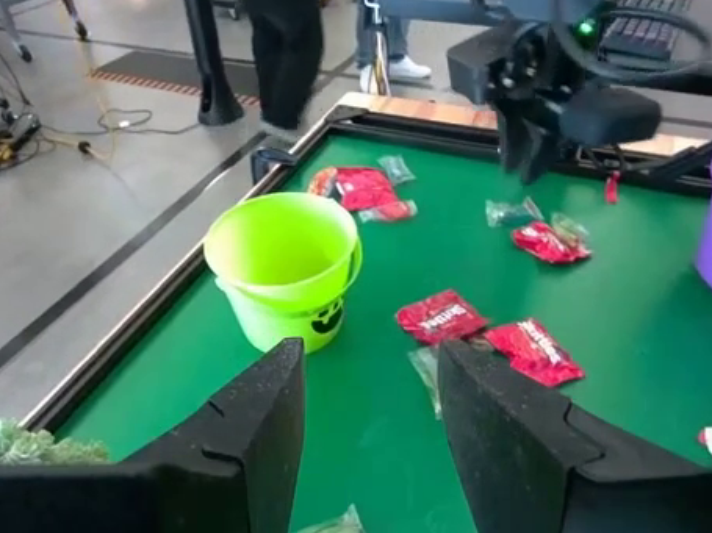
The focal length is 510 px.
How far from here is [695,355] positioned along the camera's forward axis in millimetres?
514

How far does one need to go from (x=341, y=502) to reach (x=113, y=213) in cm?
214.0

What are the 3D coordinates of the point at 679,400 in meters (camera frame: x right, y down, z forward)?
(0.294, 0.123, 0.475)

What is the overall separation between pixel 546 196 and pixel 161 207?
190.5 centimetres

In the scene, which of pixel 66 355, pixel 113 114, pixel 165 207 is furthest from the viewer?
pixel 113 114

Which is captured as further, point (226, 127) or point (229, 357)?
point (226, 127)

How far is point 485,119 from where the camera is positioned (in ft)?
2.907

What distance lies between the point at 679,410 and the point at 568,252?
0.215 meters

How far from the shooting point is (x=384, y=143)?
84.8 centimetres

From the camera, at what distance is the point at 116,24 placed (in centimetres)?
417.3

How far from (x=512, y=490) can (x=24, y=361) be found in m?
1.901

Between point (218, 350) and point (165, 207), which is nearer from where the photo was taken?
point (218, 350)

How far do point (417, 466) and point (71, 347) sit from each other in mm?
1565

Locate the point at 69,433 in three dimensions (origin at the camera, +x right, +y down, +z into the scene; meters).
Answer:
(-0.269, 0.157, 0.457)

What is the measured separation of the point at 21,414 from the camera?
143.9cm

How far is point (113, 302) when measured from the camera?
1.785 meters

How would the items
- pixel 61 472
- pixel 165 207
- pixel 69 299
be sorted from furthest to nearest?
pixel 165 207 > pixel 69 299 > pixel 61 472

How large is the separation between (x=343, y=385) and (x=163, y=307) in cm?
23.1

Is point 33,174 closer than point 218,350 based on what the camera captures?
No

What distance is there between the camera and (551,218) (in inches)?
26.97

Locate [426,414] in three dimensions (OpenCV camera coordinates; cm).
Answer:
(6.4, 13.7, 46.8)

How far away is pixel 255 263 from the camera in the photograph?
55.5cm

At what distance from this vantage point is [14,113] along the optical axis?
290.9cm
